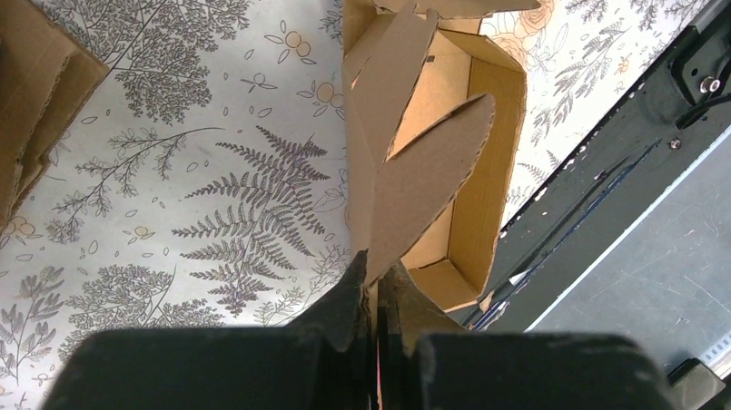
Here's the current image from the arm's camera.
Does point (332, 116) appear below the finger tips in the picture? No.
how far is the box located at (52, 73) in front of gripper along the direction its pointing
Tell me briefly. About 0.071 m, forward only.
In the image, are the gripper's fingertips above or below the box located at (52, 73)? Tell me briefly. In the image, the gripper's fingertips are below the box located at (52, 73).
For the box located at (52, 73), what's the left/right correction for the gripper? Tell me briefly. That's 0.142 m to the left.
